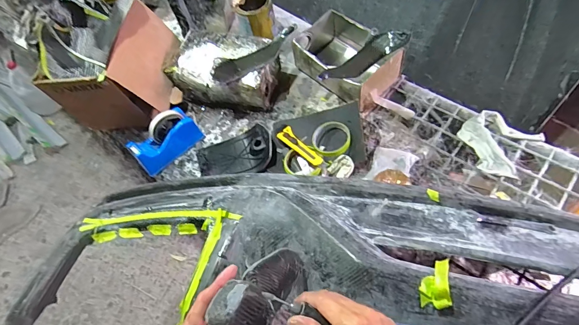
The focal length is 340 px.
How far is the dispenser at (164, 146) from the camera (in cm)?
80.0
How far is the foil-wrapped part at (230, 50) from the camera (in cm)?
89.5
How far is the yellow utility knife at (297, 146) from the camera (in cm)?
77.3
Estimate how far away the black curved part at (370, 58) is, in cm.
80.7
